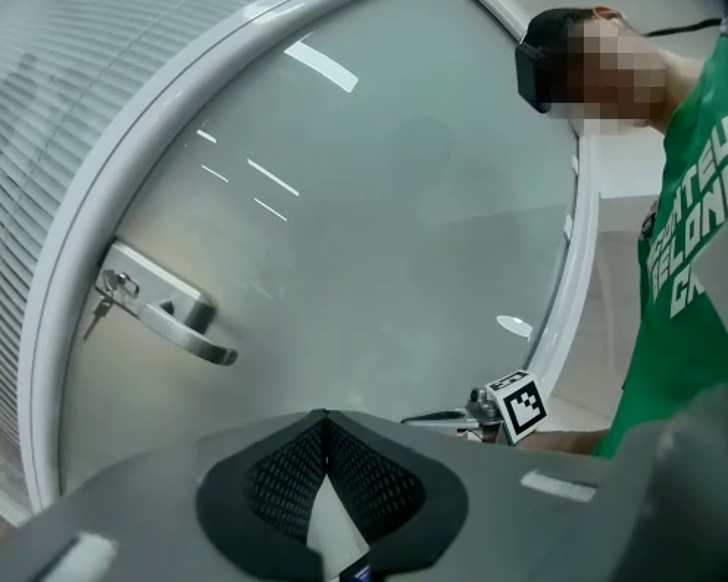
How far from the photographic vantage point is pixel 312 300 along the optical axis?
0.29 m

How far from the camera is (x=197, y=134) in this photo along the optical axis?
209 mm

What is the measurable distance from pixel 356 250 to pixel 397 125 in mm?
227

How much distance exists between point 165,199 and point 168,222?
1.24 inches

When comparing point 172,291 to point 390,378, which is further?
point 390,378

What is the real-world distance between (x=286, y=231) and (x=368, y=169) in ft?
0.51

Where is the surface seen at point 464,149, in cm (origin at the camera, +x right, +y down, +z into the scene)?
(20.1, -27.6, 38.9)

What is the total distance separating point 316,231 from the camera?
290 millimetres

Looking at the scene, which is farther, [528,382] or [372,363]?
[372,363]

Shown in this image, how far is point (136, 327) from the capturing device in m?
0.19

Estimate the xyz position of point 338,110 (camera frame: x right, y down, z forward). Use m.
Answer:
(-0.028, -0.272, 0.284)

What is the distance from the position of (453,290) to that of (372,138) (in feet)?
0.94

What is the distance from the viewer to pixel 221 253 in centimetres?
24.0

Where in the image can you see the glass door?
(372, 227)

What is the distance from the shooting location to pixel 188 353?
0.750ft

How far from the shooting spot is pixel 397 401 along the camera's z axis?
1.229ft

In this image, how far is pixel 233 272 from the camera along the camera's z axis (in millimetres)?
249

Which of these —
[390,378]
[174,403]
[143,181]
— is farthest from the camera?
[390,378]
